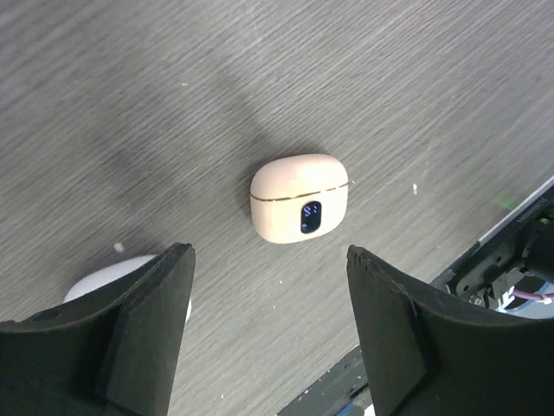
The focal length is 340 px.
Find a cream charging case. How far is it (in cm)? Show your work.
Pixel: (299, 192)
Edges: (250, 204), (347, 192)
Span in pixels = √((347 - 250)² + (204 - 192)²) = 98 px
Physical span ≈ 5.1 cm
Distance from the camera = focal length × physical span / span in pixels = 340 × 5.1 / 98 = 17.7 cm
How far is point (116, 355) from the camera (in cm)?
7.6
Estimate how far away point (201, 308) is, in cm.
19.5
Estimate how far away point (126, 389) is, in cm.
8.2
